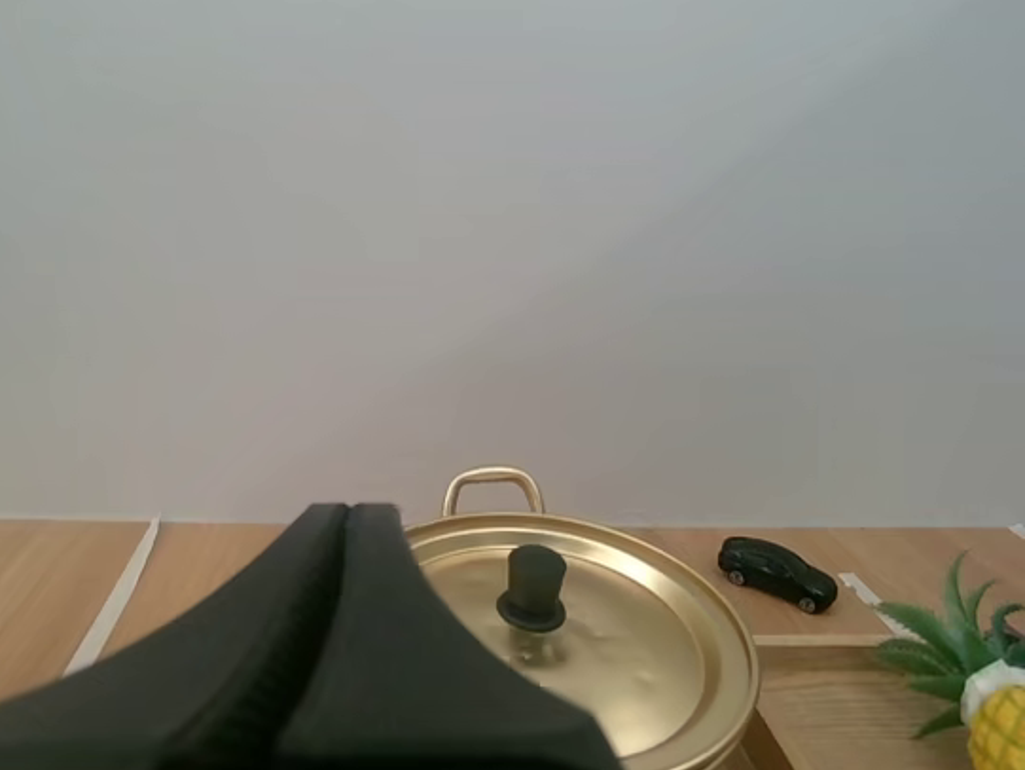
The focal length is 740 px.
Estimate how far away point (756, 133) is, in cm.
44.5
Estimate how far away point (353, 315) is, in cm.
46.7
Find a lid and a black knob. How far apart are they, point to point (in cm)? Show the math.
Lid: pixel (611, 623), depth ≈ 29.8 cm
Black knob: pixel (529, 607), depth ≈ 29.0 cm
Offset in the image plane ≈ 3.5 cm
Depth offset = 29.8 − 29.0 = 0.8 cm
Total distance = √(offset in the image plane² + depth offset²) = √(3.5² + 0.8²) = 3.6 cm
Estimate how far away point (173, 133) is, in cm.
42.9
